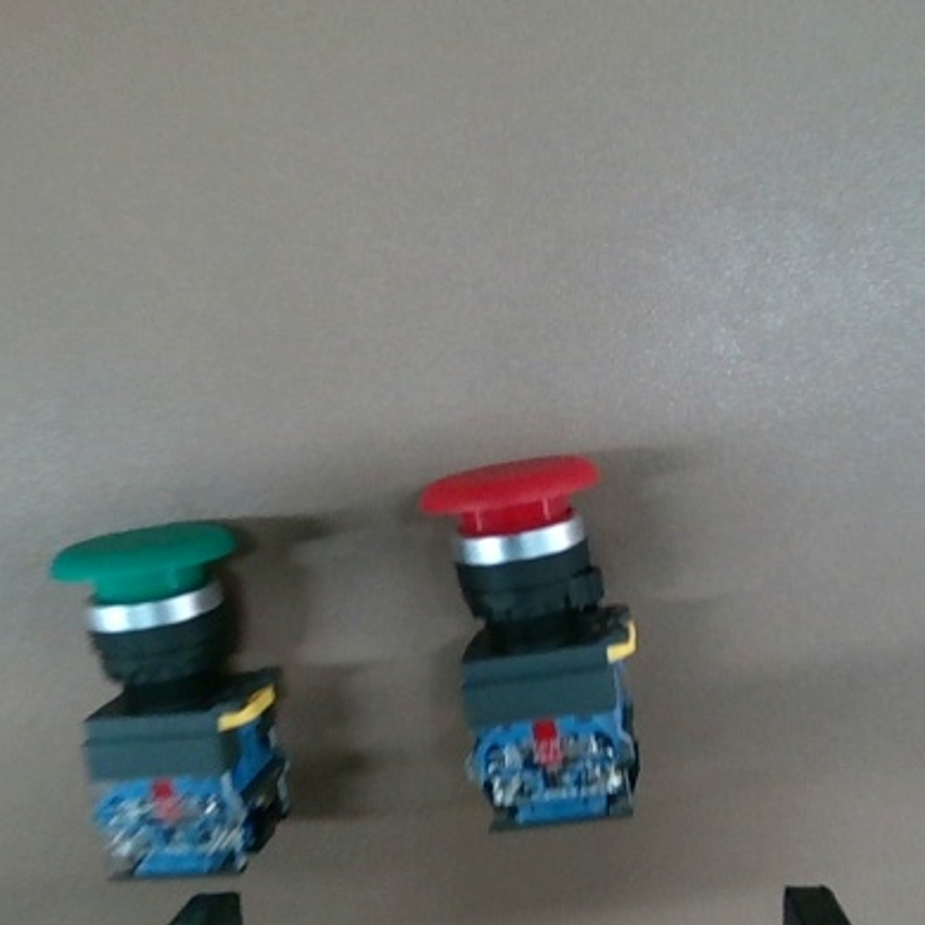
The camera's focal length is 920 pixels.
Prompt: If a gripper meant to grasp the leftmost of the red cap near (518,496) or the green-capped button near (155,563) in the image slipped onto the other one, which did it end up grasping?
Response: the red cap

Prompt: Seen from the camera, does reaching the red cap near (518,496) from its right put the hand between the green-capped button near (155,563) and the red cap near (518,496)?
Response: no

